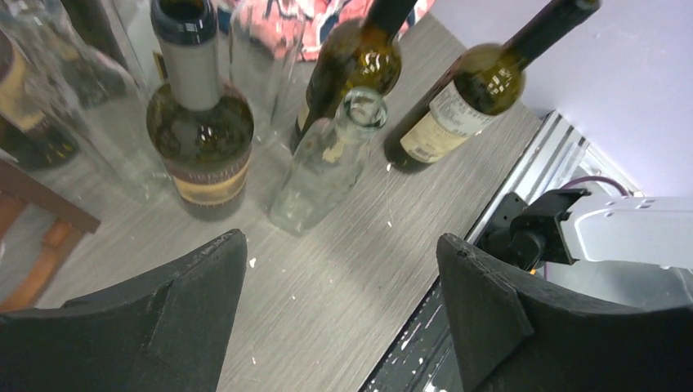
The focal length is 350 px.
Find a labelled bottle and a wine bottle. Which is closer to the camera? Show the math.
Labelled bottle: at (359, 57), depth ≈ 28.5 cm
Wine bottle: at (475, 93), depth ≈ 33.7 cm
Compare the depths: 28.5 < 33.7
Closer: labelled bottle
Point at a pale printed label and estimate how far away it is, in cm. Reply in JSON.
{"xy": [451, 122], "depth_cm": 37.4}
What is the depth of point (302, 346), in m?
0.404
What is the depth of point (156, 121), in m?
0.234
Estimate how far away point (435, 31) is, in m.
0.614
